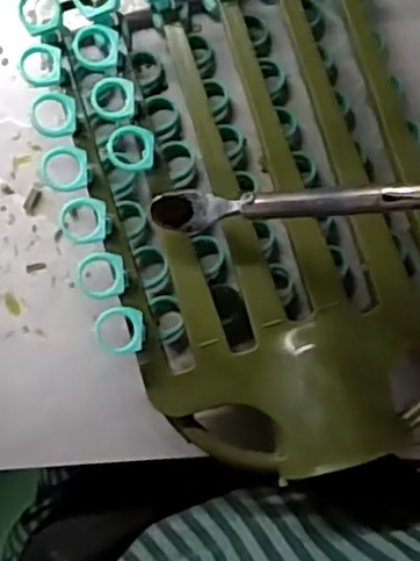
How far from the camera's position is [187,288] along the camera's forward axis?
429mm

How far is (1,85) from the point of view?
487 mm

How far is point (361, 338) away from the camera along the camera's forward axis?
16.46 inches

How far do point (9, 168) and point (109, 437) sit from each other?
0.189 metres

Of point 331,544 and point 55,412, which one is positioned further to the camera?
point 55,412

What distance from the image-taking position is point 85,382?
0.469 metres

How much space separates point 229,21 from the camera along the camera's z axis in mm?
456

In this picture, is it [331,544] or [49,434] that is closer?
[331,544]

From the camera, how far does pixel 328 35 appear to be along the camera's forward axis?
487 millimetres

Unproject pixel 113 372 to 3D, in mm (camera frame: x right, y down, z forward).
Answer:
(-63, 59, 467)

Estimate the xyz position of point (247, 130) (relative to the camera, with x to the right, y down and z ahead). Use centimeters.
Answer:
(2.5, -10.1, 48.1)

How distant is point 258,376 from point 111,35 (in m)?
0.225

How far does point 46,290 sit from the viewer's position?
47.2cm

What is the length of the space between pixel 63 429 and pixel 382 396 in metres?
0.201

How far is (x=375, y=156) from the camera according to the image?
47.3cm

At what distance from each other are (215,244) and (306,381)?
11.3 centimetres

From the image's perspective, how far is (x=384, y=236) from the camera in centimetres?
42.7

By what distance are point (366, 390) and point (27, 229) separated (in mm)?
240

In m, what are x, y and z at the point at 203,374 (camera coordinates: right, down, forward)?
(-0.004, 0.055, 0.422)

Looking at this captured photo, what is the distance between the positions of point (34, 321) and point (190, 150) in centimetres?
15.2
